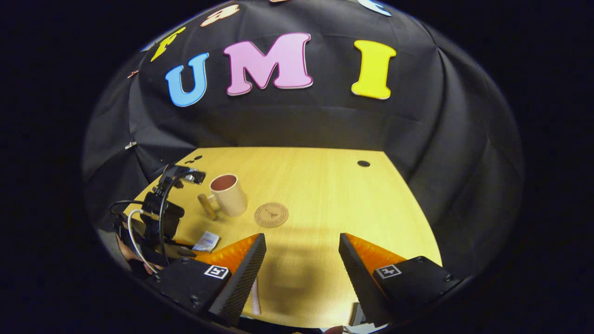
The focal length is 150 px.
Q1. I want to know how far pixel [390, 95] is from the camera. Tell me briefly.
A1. 0.44 meters.

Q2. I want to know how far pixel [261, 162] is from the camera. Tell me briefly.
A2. 0.59 meters.

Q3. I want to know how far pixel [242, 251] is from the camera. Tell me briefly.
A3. 0.10 meters.

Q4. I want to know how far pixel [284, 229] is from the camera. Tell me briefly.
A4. 0.30 meters.

